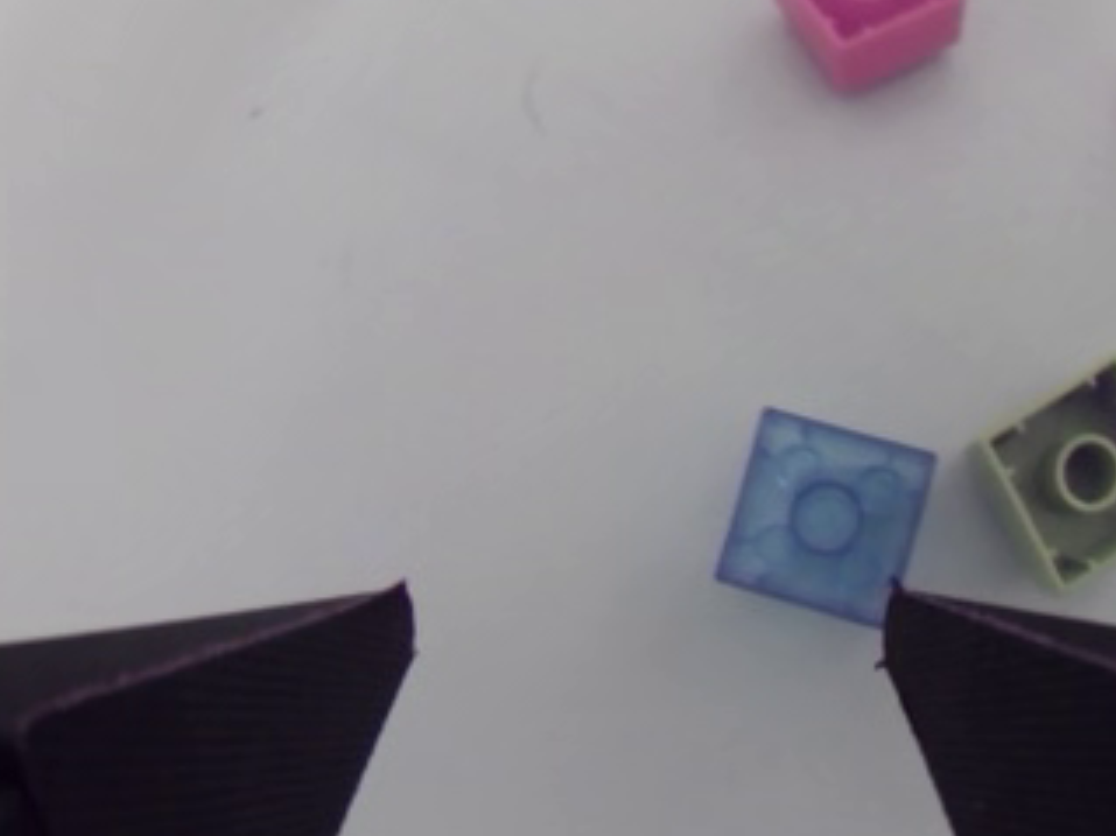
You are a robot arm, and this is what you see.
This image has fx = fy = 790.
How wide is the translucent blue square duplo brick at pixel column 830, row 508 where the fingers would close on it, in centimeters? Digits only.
3.0
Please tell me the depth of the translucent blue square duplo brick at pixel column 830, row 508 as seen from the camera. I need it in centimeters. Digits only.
13.1
